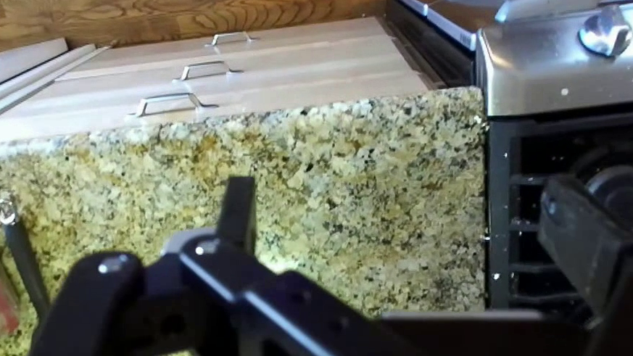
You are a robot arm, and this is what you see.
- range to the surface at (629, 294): 10 centimetres
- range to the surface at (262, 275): 10 centimetres
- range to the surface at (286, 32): 128 centimetres
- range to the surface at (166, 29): 150 centimetres
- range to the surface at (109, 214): 66 centimetres
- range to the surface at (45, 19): 150 centimetres
